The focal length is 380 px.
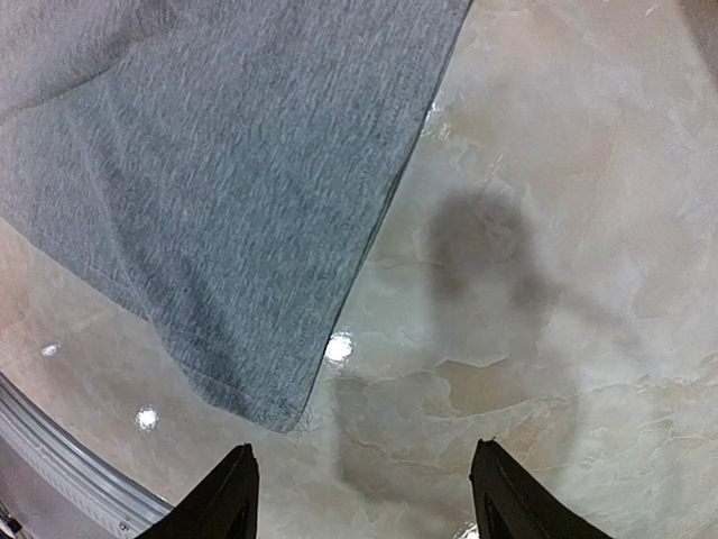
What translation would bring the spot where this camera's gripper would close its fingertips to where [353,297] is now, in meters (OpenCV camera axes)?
(-0.004, -0.041, 0.064)

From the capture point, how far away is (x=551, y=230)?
0.439 ft

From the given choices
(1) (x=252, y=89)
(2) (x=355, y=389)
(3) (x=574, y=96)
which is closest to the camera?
(3) (x=574, y=96)

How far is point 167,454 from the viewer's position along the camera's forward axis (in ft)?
0.697

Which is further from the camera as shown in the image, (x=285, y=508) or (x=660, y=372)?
(x=285, y=508)

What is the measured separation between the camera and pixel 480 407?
0.157 meters

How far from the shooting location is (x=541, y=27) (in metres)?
0.115

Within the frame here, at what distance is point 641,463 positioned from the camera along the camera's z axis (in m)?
0.146

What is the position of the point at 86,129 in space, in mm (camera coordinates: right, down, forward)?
(-154, -78, 167)

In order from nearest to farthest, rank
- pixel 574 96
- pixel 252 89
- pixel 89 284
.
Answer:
1. pixel 574 96
2. pixel 252 89
3. pixel 89 284

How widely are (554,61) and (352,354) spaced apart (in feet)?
0.480

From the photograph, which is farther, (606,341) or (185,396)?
(185,396)

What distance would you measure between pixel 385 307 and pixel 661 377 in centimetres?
13.6

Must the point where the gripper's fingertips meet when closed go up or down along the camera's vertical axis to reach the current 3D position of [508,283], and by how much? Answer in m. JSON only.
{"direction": "up", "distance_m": 0.047}

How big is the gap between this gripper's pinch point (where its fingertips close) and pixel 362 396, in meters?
0.075

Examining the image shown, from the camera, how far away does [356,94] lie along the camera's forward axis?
137 millimetres

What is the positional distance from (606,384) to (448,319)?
0.268 ft

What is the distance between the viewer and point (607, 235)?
0.129m

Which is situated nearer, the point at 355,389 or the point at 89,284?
the point at 355,389

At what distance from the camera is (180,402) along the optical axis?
195 mm

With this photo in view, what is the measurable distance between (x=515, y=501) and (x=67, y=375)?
0.300 meters

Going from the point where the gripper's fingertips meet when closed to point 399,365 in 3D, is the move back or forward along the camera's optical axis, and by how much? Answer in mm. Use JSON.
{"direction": "forward", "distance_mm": 67}

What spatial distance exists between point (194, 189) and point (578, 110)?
164mm

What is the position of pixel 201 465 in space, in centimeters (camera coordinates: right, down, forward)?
(-10.1, 12.5, 20.7)

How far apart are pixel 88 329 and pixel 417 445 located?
8.29 inches

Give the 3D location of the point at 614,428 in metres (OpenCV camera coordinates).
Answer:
(0.122, 0.077, 0.145)

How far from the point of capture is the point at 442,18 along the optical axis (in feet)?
0.403
